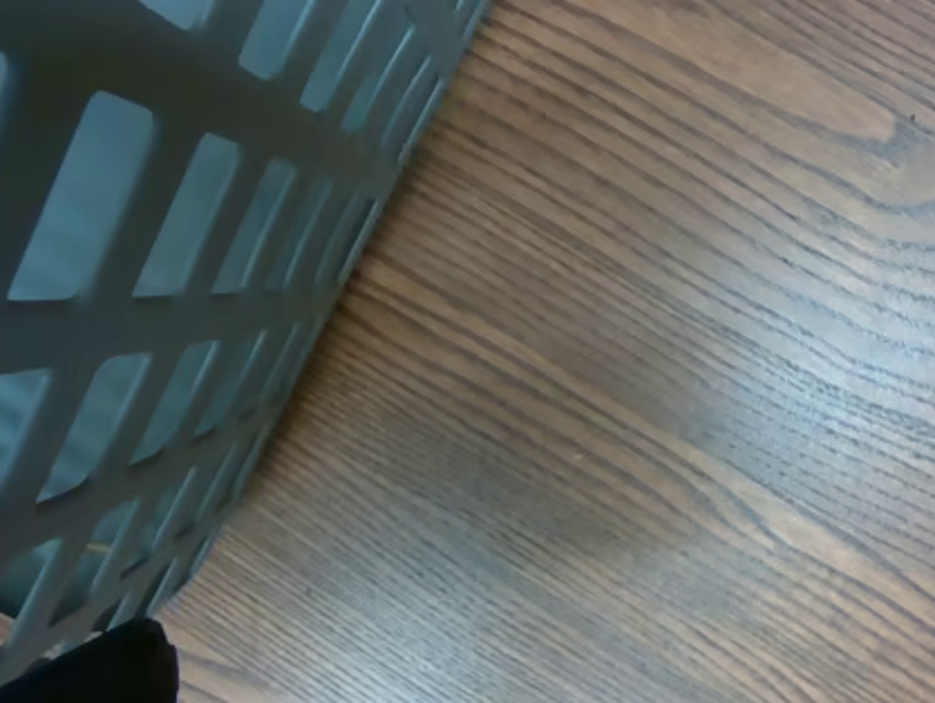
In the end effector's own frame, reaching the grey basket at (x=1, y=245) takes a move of 5.7 centimetres left, 5.4 centimetres up and 0.5 centimetres forward.
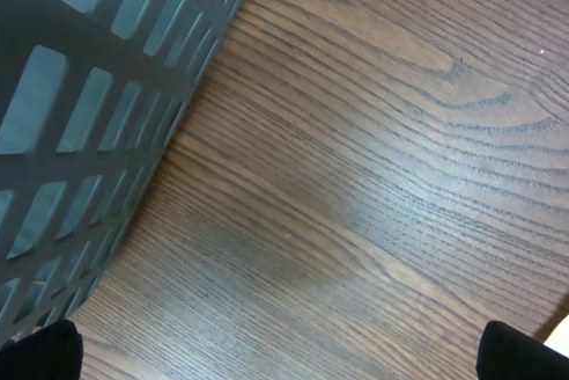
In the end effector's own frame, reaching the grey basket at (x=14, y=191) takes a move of 6.8 centimetres left, 3.3 centimetres up and 2.0 centimetres forward.
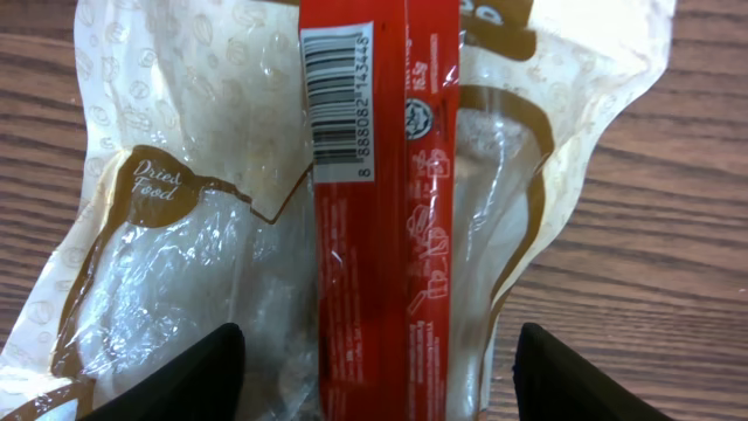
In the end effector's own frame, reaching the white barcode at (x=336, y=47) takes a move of 0.7 centimetres left, 6.8 centimetres up and 1.3 centimetres forward.
